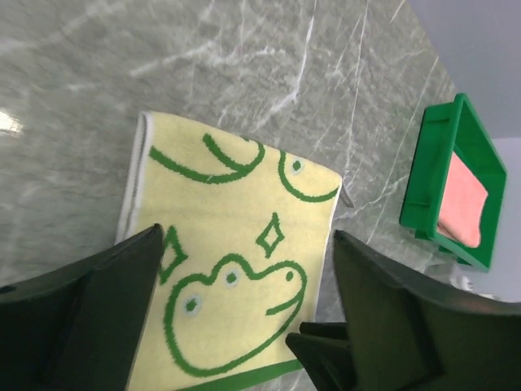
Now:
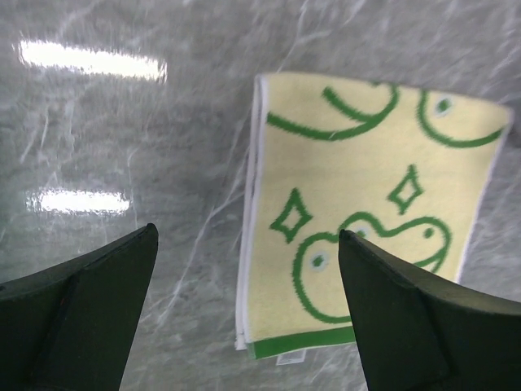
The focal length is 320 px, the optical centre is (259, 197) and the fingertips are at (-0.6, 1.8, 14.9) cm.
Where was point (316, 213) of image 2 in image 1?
[191, 253]
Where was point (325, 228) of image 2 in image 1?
[199, 269]
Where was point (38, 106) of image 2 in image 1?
out of view
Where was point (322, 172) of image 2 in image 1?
[199, 212]
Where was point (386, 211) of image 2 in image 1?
[255, 254]
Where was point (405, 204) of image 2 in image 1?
[270, 248]
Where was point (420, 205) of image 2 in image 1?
[282, 250]
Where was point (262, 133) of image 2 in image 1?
[144, 165]
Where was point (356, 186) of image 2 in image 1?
[229, 229]
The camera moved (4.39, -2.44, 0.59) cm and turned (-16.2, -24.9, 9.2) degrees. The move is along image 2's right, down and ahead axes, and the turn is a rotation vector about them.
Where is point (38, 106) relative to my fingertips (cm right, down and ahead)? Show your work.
Match in image 1: out of view, so can't triangulate
Estimated depth ≈ 20.2 cm
Right of the camera ≈ -14.2 cm
Down from the camera ≈ -5.9 cm
From the fingertips = (right, down, depth) − fingertips = (-14.2, -5.9, 20.2) − (-0.6, 1.8, 14.9) = (-13.6, -7.7, 5.3) cm
If I closed now, would that point be between the fingertips? no
